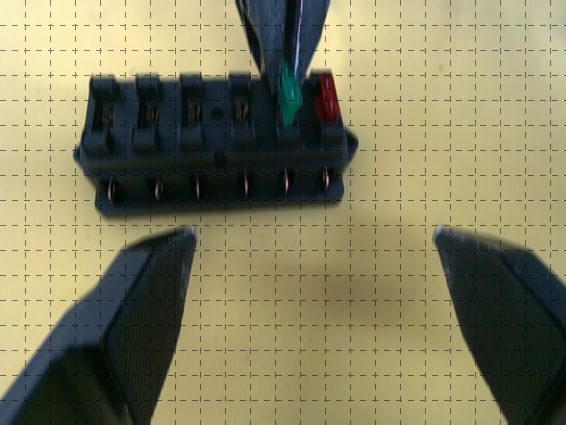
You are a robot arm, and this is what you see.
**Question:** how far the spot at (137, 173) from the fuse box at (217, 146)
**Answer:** 29 millimetres

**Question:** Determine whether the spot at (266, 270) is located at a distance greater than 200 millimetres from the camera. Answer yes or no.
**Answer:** no

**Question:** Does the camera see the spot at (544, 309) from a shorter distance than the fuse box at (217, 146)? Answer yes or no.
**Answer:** yes

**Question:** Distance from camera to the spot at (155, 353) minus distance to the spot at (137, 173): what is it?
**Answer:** -50 millimetres

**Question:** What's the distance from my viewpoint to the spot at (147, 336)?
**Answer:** 68 millimetres

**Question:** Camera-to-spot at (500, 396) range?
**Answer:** 72 millimetres

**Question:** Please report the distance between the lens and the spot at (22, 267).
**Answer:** 123 millimetres

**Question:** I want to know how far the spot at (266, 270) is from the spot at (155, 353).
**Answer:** 62 millimetres

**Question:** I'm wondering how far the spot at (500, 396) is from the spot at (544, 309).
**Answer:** 24 millimetres

